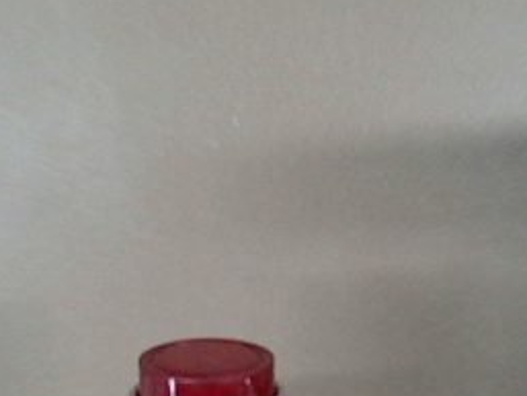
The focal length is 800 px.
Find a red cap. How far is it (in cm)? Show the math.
Location: (189, 378)
Edge pixels: (140, 378), (273, 378)
Apparent size = 273 − 140 = 133 px
Actual size ≈ 2.2 cm
Distance from the camera = focal length × actual size / apparent size = 800 × 2.2 / 133 = 13.2 cm
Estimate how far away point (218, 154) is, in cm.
26.3
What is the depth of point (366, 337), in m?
0.276
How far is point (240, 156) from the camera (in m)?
0.263
